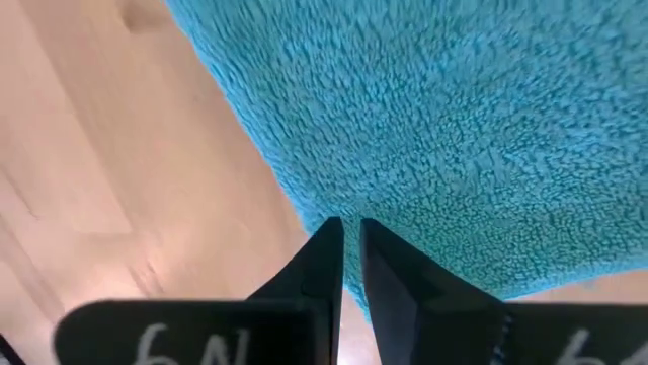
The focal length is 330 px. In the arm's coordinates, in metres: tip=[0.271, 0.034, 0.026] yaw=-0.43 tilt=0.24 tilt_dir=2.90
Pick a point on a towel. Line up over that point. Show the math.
Towel: pixel (441, 116)
Where the gripper would land: (365, 196)
Error right in the picture: about 0.025 m
Error up in the picture: about 0.037 m
Picture right, in the arm's axes = (cos(yaw), sin(yaw)) = (cos(-0.43), sin(-0.43)) = (0.909, -0.417)
Picture up, in the arm's axes = (-sin(yaw), cos(yaw)) = (0.417, 0.909)
Move = error right * picture right + error up * picture up = 0.025 * (0.909, -0.417) + 0.037 * (0.417, 0.909) = (0.038, 0.023) m
Goal = tip + move = (0.271, 0.034) + (0.038, 0.023) = (0.309, 0.057) m
Distance to move = sqrt(0.038^2 + 0.023^2) = 0.044 m
Lined up already (within 0.02 m)? 0.044 >= 0.02, so no
